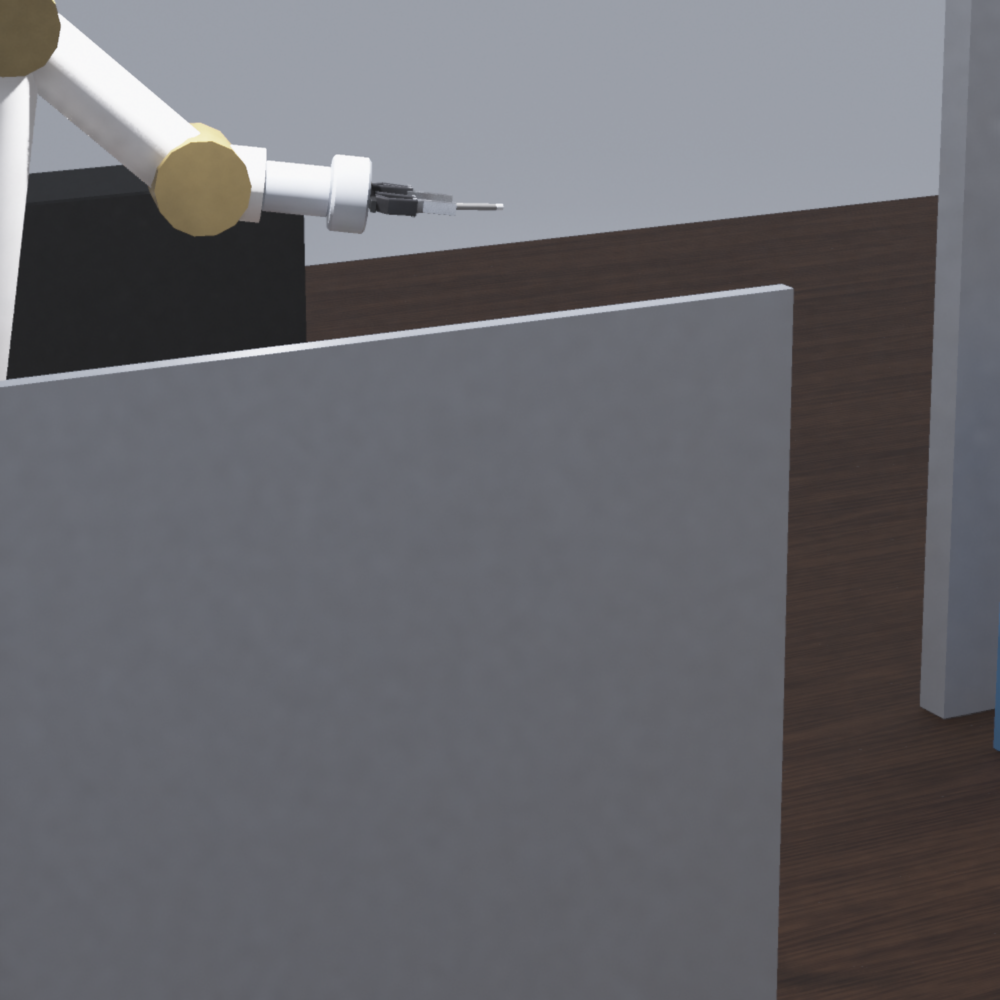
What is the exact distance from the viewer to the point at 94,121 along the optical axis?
3.437 m

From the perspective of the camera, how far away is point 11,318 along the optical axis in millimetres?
3482

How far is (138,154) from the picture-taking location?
3461 mm

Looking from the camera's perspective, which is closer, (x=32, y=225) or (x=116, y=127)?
(x=116, y=127)

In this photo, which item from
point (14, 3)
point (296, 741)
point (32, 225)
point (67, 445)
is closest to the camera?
point (67, 445)

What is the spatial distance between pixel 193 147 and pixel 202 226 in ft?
0.281

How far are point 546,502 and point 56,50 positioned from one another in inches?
32.68

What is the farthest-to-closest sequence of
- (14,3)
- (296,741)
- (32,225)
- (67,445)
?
(32,225)
(14,3)
(296,741)
(67,445)

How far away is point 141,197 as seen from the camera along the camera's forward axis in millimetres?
5224

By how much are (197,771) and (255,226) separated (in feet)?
8.510

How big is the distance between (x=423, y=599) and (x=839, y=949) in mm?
1616

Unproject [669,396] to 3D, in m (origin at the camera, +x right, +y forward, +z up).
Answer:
(0.153, 2.962, 0.094)

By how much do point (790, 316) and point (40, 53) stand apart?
0.875 m

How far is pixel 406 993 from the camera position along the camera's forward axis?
2.992 meters

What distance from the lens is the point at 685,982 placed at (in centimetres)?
314.0

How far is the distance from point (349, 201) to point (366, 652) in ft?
2.538

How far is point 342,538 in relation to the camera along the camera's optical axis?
111.83 inches

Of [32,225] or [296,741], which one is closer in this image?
[296,741]

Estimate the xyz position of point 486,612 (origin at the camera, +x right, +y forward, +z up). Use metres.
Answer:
(-0.012, 2.929, -0.101)

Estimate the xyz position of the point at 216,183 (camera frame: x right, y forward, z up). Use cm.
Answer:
(-30.1, 347.3, 33.6)

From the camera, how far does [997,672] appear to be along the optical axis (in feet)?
16.431

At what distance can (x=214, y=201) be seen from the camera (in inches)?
136.92
